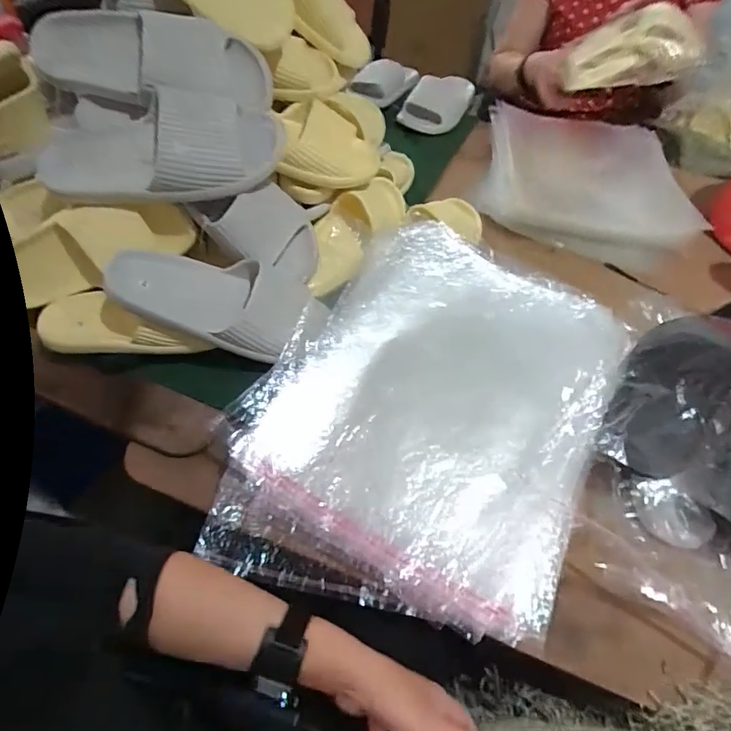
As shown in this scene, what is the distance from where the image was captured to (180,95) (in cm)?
57.2

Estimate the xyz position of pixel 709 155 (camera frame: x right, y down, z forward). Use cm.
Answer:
(70.6, -43.1, 101.8)

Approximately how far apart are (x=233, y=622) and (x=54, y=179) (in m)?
0.529

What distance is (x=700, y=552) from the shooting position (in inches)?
19.57

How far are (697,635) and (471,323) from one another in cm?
38.8

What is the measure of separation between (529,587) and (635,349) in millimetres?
284

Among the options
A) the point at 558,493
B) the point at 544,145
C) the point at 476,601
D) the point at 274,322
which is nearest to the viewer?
the point at 476,601

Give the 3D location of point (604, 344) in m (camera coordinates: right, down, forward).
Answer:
(0.283, -0.024, 0.587)

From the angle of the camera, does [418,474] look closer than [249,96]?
Yes

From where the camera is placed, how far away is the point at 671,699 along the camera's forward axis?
43.7 centimetres

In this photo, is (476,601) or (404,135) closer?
(476,601)

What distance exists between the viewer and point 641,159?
0.889 meters

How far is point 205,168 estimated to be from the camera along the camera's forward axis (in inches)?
22.11

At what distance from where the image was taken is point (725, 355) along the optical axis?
51.1cm

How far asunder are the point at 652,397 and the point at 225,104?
1.861ft

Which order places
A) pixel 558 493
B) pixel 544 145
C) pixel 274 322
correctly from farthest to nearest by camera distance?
pixel 544 145, pixel 274 322, pixel 558 493

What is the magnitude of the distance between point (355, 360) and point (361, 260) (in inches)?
6.76

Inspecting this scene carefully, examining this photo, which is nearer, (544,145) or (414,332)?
(414,332)

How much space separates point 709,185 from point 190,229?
92.3 centimetres

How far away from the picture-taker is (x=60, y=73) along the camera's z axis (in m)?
0.605

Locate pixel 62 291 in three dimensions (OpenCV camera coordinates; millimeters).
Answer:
(-367, -90, 600)

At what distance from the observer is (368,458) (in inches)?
20.32

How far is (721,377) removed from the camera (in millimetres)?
511
